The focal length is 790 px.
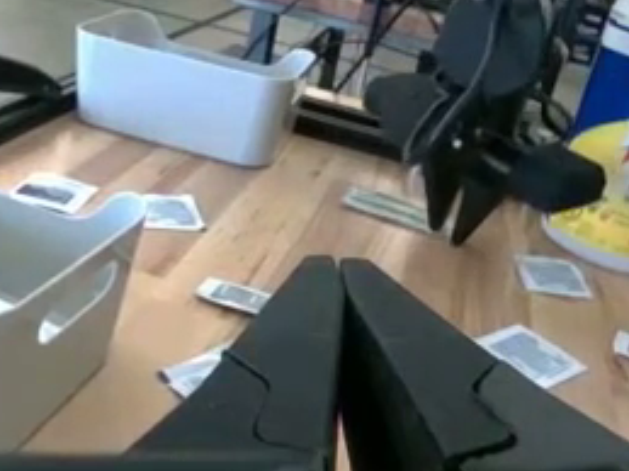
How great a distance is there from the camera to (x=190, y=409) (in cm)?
6.6

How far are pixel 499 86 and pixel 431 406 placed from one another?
1.398 feet

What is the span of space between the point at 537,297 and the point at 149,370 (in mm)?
289

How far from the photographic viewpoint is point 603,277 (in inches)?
24.16

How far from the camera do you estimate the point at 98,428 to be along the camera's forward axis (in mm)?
349

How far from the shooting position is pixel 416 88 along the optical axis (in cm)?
54.2

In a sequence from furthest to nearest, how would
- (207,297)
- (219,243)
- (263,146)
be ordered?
1. (263,146)
2. (219,243)
3. (207,297)

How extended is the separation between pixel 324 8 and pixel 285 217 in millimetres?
1271

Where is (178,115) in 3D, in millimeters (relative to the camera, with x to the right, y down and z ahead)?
(-116, -102, 658)

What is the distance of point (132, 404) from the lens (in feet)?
1.208

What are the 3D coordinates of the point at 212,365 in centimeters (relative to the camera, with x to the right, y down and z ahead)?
(-5.3, 6.6, 40.7)

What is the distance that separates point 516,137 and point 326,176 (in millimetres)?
194

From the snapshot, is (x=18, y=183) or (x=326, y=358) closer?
(x=326, y=358)

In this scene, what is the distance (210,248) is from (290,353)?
17.59 inches

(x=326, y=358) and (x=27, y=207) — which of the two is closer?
(x=326, y=358)

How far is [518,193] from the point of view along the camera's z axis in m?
0.526

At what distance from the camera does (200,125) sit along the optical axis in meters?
0.658

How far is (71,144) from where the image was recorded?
628 millimetres

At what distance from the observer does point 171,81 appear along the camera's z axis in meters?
0.646

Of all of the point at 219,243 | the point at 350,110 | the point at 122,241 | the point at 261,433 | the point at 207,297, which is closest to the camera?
the point at 261,433

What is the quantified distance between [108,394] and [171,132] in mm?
338

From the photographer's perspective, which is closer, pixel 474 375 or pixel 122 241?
pixel 474 375

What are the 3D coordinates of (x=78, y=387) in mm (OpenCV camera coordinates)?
(-109, 70, 364)
